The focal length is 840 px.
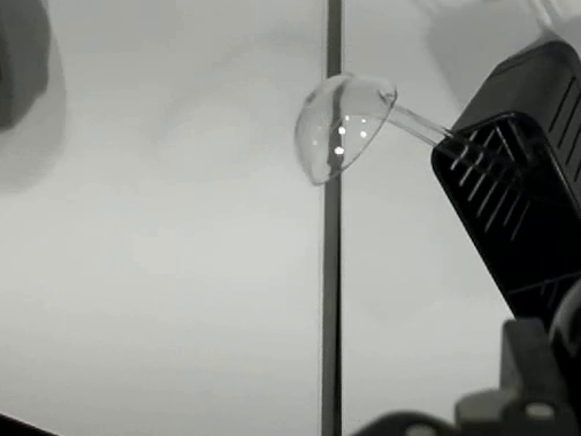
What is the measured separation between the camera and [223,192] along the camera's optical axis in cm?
67.3

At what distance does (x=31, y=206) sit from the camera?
789 millimetres

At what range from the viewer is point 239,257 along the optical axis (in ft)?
2.293

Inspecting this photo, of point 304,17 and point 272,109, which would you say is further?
point 272,109

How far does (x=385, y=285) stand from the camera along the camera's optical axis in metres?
0.644

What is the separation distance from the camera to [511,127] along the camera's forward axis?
398 millimetres

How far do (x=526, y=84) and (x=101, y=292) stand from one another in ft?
1.645

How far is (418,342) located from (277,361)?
143 mm

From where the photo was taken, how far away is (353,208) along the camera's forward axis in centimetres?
62.2

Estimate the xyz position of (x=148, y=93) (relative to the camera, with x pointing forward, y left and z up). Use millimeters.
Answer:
(661, 103, 92)

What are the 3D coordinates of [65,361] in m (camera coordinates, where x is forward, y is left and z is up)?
(0.887, 0.226, -0.148)

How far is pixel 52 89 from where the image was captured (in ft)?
2.314

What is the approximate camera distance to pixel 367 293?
2.153 feet

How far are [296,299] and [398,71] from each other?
8.94 inches

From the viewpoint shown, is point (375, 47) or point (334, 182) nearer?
point (375, 47)

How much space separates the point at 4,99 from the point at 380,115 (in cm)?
33.7

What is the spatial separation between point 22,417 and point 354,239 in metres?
0.533

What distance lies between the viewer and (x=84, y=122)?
2.315 feet

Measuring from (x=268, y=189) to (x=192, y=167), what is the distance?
6.6 cm

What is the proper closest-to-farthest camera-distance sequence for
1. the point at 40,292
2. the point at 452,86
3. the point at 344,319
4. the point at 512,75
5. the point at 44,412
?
the point at 512,75 < the point at 452,86 < the point at 344,319 < the point at 40,292 < the point at 44,412

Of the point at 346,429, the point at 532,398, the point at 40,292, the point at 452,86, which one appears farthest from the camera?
the point at 40,292

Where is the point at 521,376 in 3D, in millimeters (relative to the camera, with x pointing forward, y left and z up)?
(137, -39, -27)
